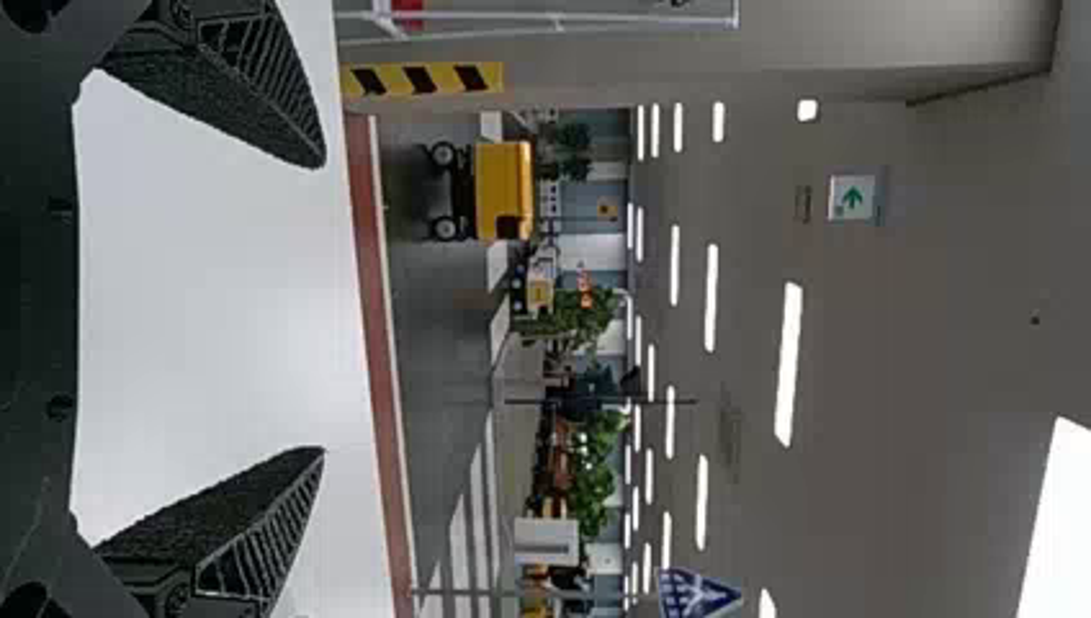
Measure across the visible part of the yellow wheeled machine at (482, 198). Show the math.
True span ≈ 71.0 cm
Opposite edges: (482, 145), (482, 240)
Apparent span = 240 - 145 = 95 px
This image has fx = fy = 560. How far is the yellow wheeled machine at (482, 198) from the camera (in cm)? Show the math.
Distance from the camera = focal length * true span / apparent span = 560 * 71.0 / 95 = 418.5 cm
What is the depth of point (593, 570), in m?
7.665
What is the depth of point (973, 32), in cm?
192.6
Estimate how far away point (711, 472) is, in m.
6.388
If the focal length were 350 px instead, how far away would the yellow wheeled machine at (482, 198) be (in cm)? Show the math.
Distance from the camera = focal length * true span / apparent span = 350 * 71.0 / 95 = 261.6 cm
